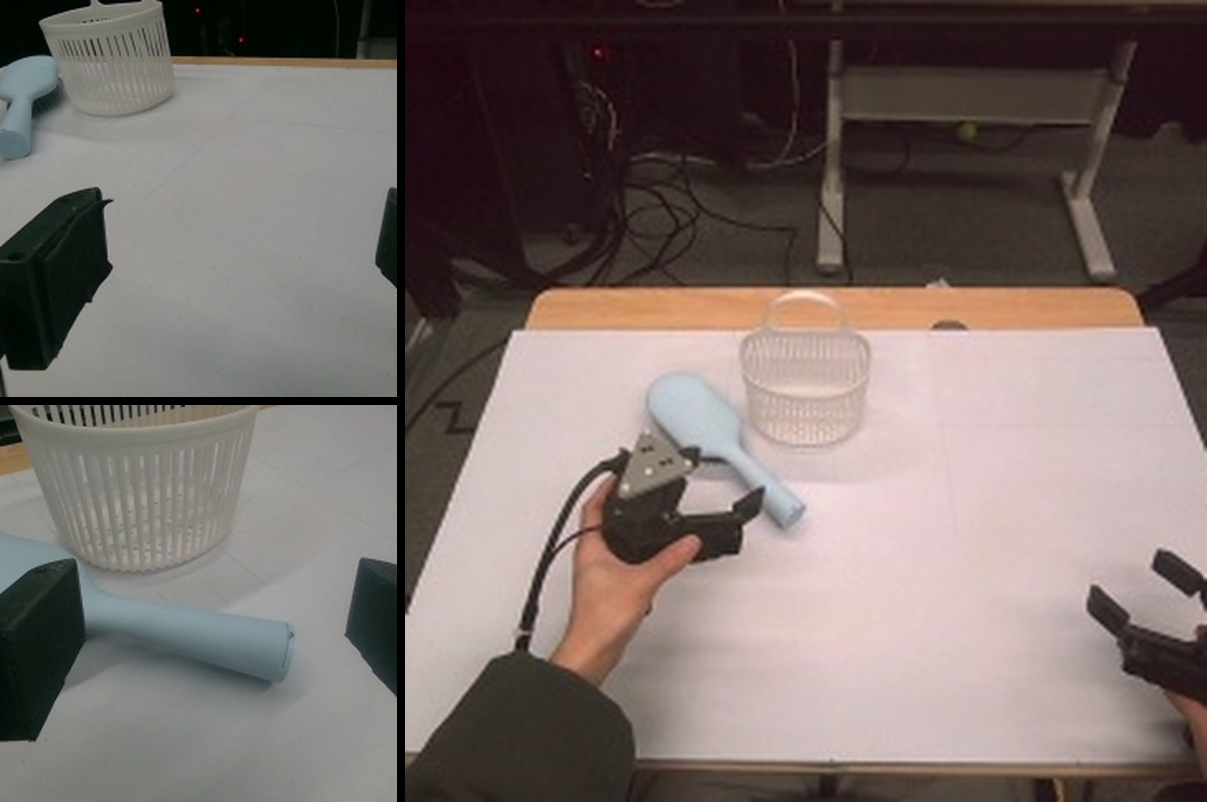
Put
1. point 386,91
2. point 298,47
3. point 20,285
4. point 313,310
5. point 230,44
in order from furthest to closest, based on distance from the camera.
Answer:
point 230,44
point 298,47
point 386,91
point 313,310
point 20,285

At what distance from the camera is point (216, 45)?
6.776 feet

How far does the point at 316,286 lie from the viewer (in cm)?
17.3

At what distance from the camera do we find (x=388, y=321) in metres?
0.15

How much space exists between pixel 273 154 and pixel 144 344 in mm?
172

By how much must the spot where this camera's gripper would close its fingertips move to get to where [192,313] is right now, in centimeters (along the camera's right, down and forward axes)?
(-1.6, 4.8, 6.0)

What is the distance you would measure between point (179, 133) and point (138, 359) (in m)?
0.22

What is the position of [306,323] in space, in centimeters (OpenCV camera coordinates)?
(4.8, 5.6, 15.8)

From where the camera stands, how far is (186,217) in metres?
0.23

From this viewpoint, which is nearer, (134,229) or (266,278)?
(266,278)

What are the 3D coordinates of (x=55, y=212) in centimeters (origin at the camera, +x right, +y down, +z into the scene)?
(-3.2, 0.3, 8.3)

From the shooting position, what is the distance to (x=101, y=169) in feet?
0.97

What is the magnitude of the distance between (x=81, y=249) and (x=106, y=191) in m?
0.19

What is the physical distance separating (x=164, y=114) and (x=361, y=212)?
22.8 cm

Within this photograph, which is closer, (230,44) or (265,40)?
(265,40)

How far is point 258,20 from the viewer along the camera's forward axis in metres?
1.84

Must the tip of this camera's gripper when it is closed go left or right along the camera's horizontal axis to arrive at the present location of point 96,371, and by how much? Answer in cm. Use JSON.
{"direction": "left", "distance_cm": 5.7}

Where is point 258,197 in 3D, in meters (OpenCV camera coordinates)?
(0.040, -0.001, 0.236)

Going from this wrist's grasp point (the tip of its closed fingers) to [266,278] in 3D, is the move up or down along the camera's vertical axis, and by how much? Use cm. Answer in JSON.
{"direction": "down", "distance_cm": 3.4}

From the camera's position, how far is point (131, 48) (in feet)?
1.12

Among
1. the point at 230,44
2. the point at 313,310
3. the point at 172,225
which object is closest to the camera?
the point at 313,310

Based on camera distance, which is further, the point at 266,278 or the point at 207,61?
the point at 207,61

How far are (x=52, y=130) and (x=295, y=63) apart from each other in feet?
1.08

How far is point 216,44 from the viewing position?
6.770 feet

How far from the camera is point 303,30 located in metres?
1.68

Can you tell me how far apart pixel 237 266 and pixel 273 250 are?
23 millimetres

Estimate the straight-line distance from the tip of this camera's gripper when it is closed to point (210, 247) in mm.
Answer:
96
